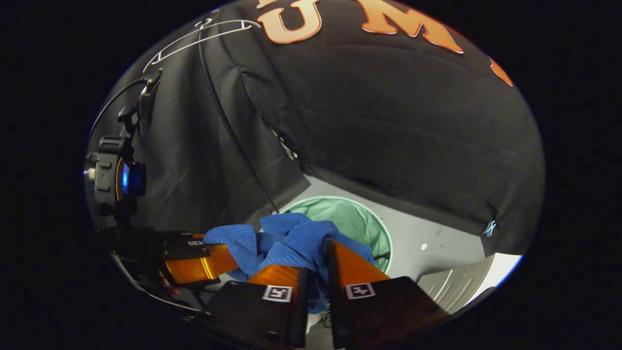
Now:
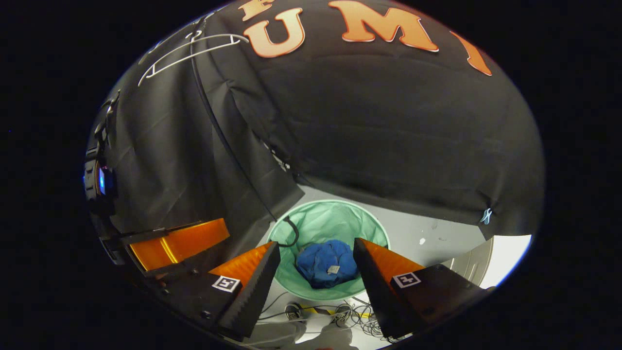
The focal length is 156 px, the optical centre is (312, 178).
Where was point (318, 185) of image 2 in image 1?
[325, 177]
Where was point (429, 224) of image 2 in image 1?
[434, 229]
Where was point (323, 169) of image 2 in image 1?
[331, 162]
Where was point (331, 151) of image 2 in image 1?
[341, 144]
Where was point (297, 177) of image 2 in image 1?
[304, 167]
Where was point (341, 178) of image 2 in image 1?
[349, 173]
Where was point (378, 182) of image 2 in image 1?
[387, 180]
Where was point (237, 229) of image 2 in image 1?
[238, 217]
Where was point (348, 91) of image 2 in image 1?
[365, 81]
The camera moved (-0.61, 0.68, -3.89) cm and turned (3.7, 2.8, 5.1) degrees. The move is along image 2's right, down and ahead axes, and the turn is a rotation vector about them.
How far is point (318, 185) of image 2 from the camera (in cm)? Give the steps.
Same point in image 1: (325, 177)
Lens distortion: small
Corrected for the turn = (325, 177) rotated by (-3.7, -2.8, -5.1) degrees = (318, 186)
Shift in y = 186 - 185 = 1 px, too small to triangulate
Estimated depth ~ 115.4 cm
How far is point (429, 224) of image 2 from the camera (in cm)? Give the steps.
Same point in image 1: (434, 229)
Lens distortion: too large to triangulate
Estimated depth ~ 90.1 cm
